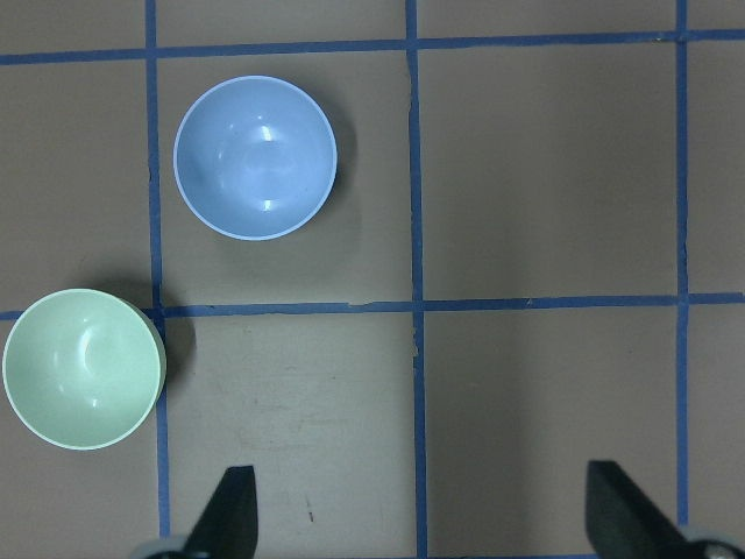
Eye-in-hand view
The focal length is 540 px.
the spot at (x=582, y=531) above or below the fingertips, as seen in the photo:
below
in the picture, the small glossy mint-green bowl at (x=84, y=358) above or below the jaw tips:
above
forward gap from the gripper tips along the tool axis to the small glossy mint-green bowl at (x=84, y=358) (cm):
33.3
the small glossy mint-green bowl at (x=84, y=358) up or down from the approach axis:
down
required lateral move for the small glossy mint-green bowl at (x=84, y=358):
left
